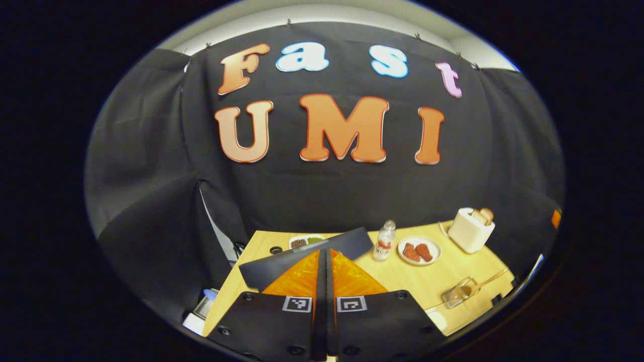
<question>What depth would a depth sensor at the camera report for pixel [410, 195] in mm? Roughly is fine. Just the number.</question>
<answer>696</answer>
<question>What's the camera's distance to pixel [271, 229] in mm? Roughly is fine. Just the number.</question>
<answer>851</answer>
<question>Where along the depth axis is pixel [385, 184], counting from the camera in mm? Roughly is fine. Just the number.</question>
<answer>682</answer>
